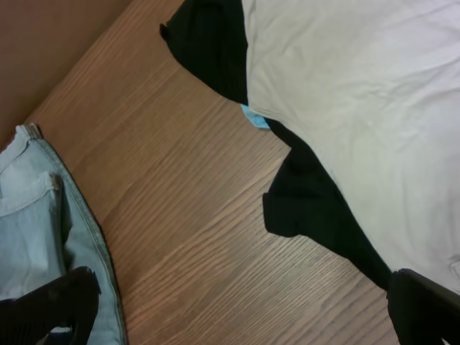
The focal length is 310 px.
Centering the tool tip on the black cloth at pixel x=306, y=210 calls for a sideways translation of 2.7 in right.
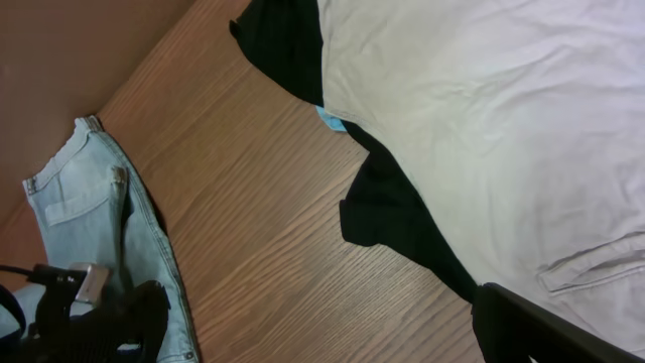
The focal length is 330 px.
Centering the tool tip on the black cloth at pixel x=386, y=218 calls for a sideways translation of 2.7 in right.
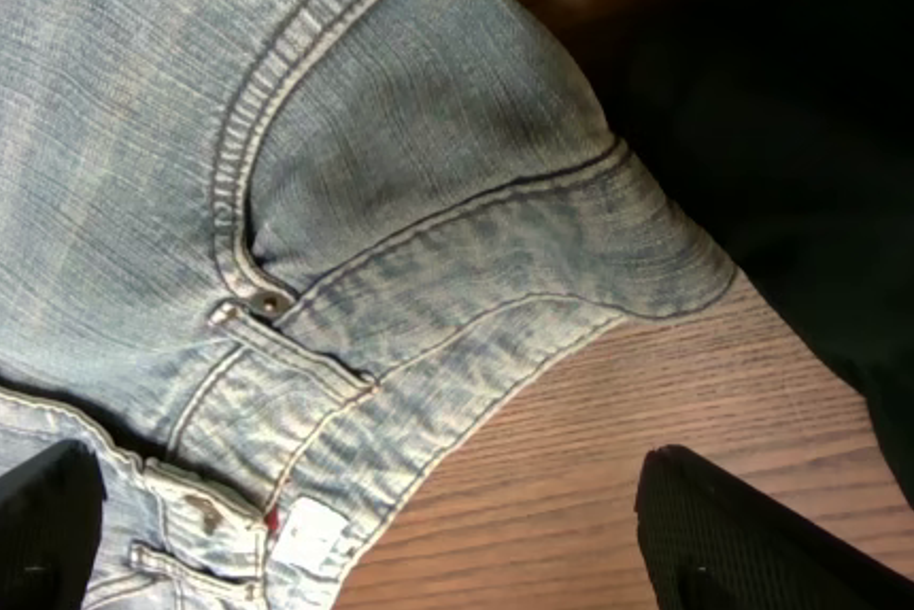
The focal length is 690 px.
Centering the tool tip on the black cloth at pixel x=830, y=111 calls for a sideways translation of 3.1 in right.
